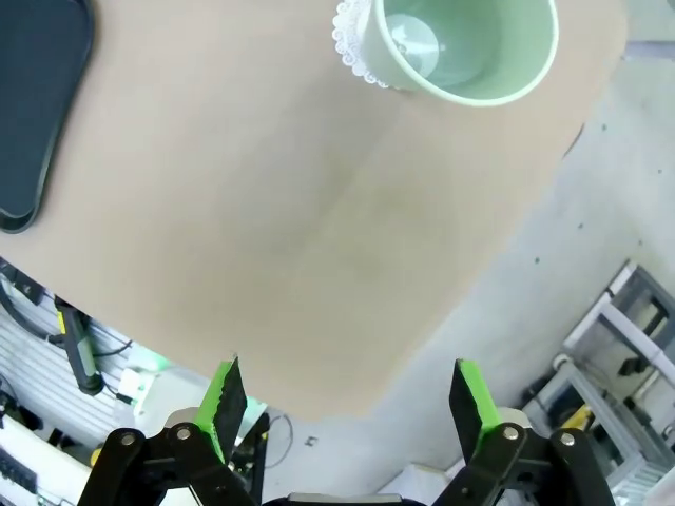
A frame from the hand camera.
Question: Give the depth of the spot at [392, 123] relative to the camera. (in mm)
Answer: 303 mm

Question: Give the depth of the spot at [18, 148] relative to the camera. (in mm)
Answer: 280 mm

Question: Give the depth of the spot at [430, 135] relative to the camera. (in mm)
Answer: 308 mm

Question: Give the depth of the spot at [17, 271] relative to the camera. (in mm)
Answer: 477 mm

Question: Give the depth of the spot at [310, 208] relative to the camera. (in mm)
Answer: 330 mm

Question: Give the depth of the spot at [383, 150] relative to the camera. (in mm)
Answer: 312 mm

